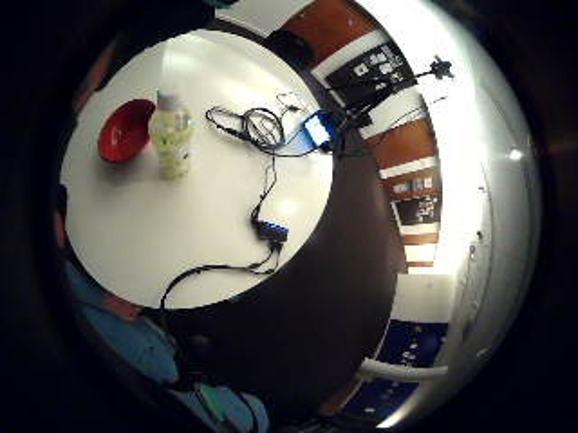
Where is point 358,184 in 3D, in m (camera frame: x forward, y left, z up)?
(2.206, -1.128, 0.411)

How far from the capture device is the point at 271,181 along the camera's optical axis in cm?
42.3

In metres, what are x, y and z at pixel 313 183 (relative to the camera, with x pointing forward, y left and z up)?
(0.561, -0.083, 0.107)

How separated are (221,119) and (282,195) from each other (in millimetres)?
313

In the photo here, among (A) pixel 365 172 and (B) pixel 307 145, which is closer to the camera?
(B) pixel 307 145

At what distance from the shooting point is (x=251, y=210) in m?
0.367

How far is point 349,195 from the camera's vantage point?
1.913 m

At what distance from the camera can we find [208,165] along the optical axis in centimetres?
30.4

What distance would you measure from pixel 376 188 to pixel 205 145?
11.089 feet

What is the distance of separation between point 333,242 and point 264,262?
4.155 feet

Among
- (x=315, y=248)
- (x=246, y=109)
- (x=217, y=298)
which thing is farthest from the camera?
(x=315, y=248)

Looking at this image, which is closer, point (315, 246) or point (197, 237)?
point (197, 237)

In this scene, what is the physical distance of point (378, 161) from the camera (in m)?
3.766

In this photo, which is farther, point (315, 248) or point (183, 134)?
point (315, 248)

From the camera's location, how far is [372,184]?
2.741 meters

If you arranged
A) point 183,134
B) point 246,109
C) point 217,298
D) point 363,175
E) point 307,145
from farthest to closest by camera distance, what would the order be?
point 363,175, point 307,145, point 246,109, point 217,298, point 183,134

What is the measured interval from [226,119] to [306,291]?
1.342 metres

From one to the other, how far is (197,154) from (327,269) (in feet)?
4.765

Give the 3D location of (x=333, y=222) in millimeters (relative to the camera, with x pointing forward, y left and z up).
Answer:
(1556, -466, -167)

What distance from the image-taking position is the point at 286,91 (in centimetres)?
55.0

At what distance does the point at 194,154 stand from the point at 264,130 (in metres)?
0.254

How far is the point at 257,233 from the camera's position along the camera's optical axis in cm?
36.6

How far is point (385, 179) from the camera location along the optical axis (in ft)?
12.627
